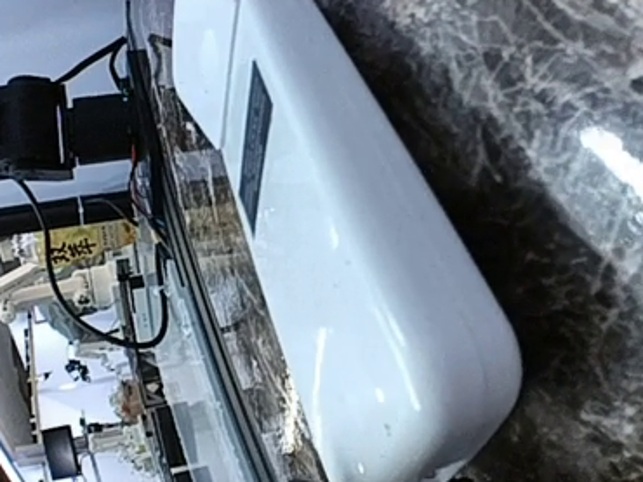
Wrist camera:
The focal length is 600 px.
How far back from the lens is the spot at pixel (91, 368)? Reply in plain English.
Answer: The range from the camera to the spot at pixel (91, 368) is 3968 millimetres.
What's the distance between the spot at pixel (367, 442) and the spot at pixel (86, 178)? Reply in plain English.
Answer: Between the spot at pixel (367, 442) and the spot at pixel (86, 178), the distance is 757 millimetres.
How long would a straight line from the spot at pixel (388, 374) to the spot at pixel (235, 267) be? Reply in plain English.
Answer: The estimated distance from the spot at pixel (235, 267) to the spot at pixel (388, 374) is 183 millimetres.
distance from camera to the spot at pixel (388, 374)? Reply in plain English.
Answer: From where the picture was taken, the spot at pixel (388, 374) is about 73 millimetres away.
How far is the spot at pixel (86, 178) from where the picture was taken? Reply in plain English.
Answer: The spot at pixel (86, 178) lies at roughly 757 millimetres from the camera.
From the camera, how far is the spot at pixel (367, 442)? Reply in plain English.
Answer: Looking through the camera, the spot at pixel (367, 442) is about 82 millimetres away.
Estimate the distance between the camera and the spot at pixel (235, 267). Reply in plain English.
Answer: In this image, the depth of the spot at pixel (235, 267) is roughly 250 millimetres.
